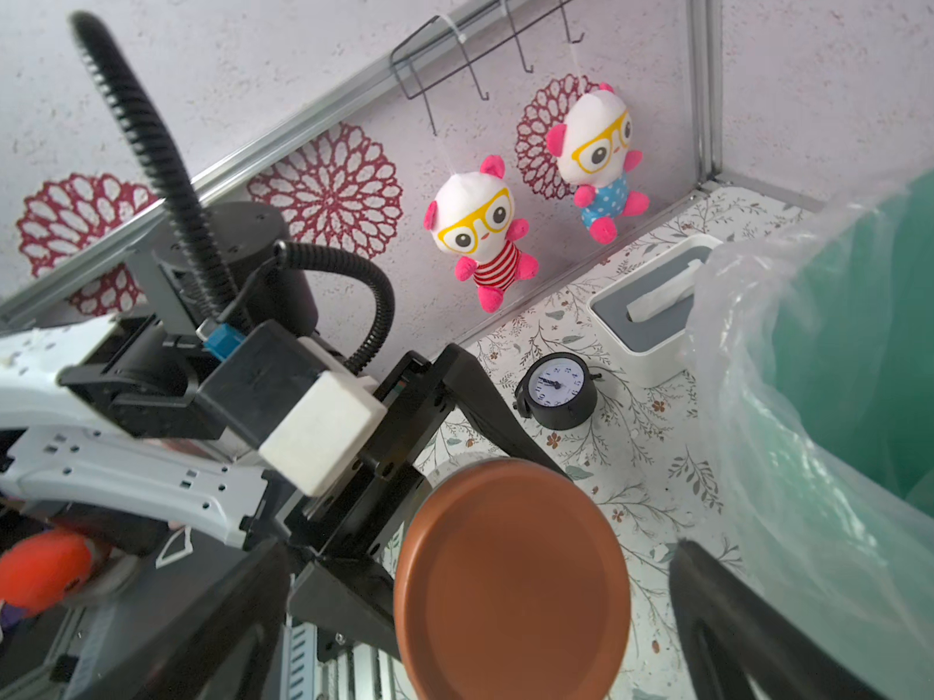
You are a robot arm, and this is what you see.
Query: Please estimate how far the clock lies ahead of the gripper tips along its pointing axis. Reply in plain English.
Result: In the pointing direction, the distance still to close between the jaws and the clock is 345 mm.
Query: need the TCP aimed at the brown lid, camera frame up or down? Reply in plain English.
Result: In the gripper's camera frame, the direction toward the brown lid is down.
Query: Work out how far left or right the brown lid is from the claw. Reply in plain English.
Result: Measured sideways from the fingers, the position of the brown lid is 11 mm right.
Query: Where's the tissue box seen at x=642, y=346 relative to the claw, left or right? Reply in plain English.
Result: The side of the gripper that the tissue box is on is the right.
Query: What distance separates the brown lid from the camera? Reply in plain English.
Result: The camera is separated from the brown lid by 134 mm.
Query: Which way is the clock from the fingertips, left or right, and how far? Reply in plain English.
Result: Seen from the wrist camera, the clock is offset from the fingertips by 91 mm right.
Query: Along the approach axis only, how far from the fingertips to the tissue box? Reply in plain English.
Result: Moving straight along its axis, the tool tip reaches the level of the tissue box after 336 mm.
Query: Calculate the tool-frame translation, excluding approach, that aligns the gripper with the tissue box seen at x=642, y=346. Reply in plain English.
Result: Aligning the claw with the tissue box seen at x=642, y=346 in the gripper's own frame takes 181 mm right and 114 mm down.
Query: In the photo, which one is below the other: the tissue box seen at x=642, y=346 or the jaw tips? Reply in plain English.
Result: The jaw tips appear below the tissue box seen at x=642, y=346 in the photo.
